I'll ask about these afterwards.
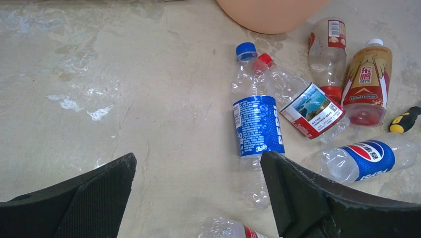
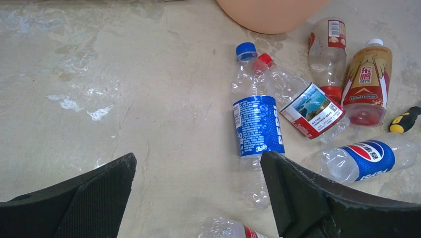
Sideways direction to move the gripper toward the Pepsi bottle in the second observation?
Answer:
right
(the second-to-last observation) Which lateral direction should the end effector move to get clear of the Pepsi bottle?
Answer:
left
